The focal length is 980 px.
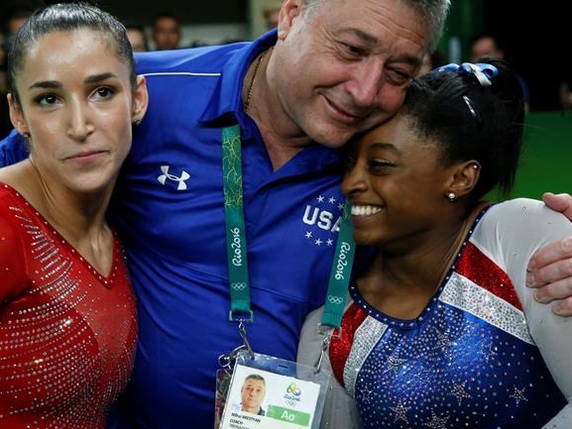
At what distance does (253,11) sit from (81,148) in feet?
23.6

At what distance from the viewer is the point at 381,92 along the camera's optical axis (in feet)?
7.34

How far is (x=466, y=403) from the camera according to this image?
2.16 metres

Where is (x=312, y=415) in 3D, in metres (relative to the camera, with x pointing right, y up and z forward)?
(0.06, -0.45, 2.21)

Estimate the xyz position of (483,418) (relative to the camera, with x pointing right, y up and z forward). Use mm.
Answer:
(435, -450, 2168)

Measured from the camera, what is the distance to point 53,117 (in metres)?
2.09

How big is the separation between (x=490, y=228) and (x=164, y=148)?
83 cm

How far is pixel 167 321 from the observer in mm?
2370

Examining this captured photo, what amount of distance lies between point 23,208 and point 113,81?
0.34 m

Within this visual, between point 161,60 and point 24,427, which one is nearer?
point 24,427

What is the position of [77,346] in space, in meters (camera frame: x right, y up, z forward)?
(-0.44, -0.28, 2.08)

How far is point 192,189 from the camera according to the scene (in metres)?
2.43

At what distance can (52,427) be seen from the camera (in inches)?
82.7

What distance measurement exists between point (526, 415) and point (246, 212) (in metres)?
0.81

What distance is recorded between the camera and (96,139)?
211 cm

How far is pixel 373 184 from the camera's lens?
2272 mm

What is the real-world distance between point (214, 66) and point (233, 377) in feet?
2.76

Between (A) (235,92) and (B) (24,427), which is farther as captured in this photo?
(A) (235,92)

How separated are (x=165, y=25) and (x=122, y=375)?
215 inches

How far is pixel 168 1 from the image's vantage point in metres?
9.63
